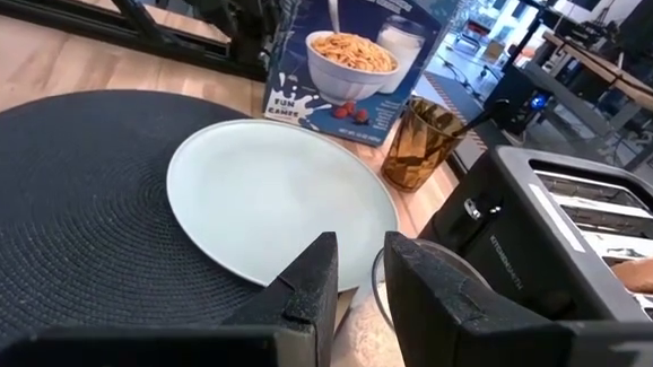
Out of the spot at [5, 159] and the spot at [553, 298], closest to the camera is the spot at [553, 298].
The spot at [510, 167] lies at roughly 32.8 cm from the camera.
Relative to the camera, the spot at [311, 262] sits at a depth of 8.3 cm.
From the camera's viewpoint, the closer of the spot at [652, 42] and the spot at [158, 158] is the spot at [158, 158].
